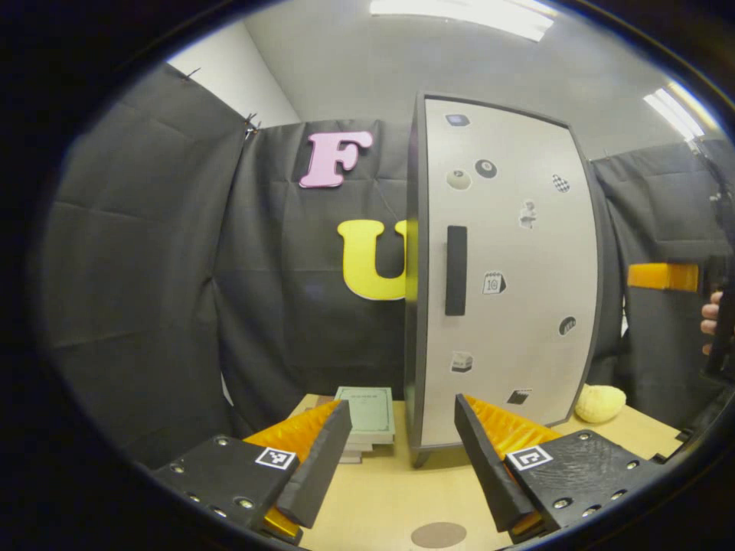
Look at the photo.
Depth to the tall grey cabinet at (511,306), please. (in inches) I'd say 15.0 inches.
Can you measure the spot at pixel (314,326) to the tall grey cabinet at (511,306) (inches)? Roughly 29.2 inches.
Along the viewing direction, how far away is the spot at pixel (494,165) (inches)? Roughly 15.1 inches.
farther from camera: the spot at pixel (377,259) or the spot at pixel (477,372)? It would be the spot at pixel (377,259).
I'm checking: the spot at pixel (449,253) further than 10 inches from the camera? yes
